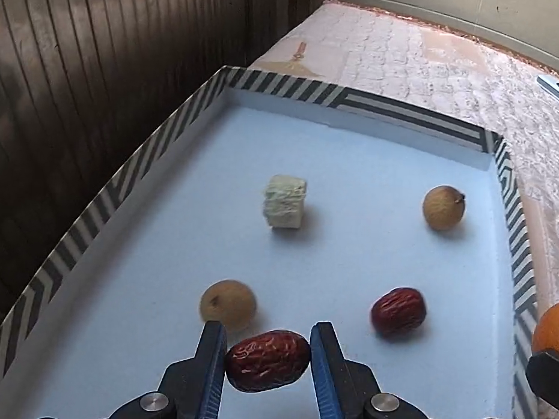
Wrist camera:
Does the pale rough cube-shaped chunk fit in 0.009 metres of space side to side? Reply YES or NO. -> NO
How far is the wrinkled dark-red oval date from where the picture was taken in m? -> 0.107
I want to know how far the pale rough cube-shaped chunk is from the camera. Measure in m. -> 0.187
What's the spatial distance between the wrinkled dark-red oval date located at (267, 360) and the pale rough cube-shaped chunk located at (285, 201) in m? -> 0.099
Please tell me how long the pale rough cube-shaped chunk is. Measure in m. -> 0.029
